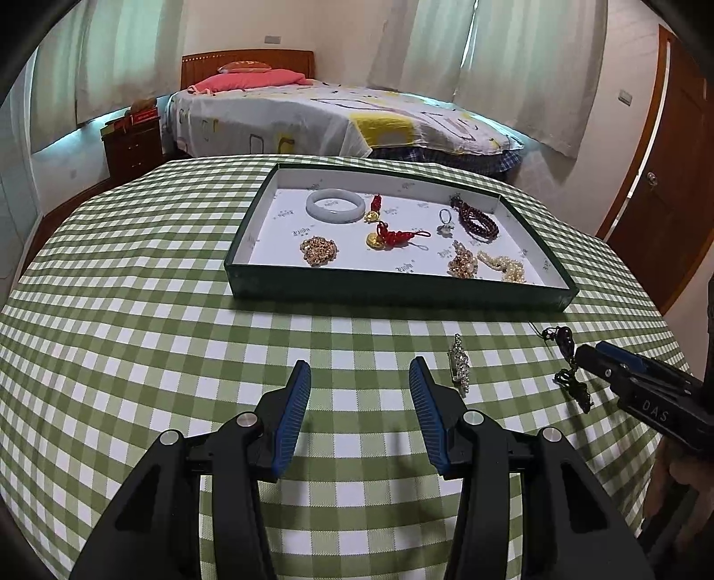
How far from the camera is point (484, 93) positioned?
1.254 metres

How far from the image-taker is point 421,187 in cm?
35.3

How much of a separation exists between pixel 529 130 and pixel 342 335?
1820mm

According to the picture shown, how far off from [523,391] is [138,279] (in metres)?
0.345

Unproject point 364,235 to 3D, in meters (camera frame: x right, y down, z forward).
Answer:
(0.004, -0.064, 0.279)

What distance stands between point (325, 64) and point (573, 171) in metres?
2.436

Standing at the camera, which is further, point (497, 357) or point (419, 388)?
point (497, 357)

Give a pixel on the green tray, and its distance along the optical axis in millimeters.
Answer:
(393, 290), 200 millimeters

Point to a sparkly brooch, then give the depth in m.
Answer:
(459, 364), 0.178 m

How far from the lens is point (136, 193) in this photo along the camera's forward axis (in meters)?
0.309

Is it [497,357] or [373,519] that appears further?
[497,357]

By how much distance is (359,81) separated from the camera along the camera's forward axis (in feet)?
6.199

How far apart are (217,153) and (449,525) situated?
1.357 metres

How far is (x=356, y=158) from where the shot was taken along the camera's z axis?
1.655ft

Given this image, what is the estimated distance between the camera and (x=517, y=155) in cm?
130.0

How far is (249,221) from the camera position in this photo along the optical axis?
0.228 m

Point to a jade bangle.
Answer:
(335, 205)

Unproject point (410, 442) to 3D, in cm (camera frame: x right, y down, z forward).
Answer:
(2.9, 8.5, 14.2)

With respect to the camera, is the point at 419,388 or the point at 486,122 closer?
the point at 419,388

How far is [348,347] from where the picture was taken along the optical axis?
0.185 meters
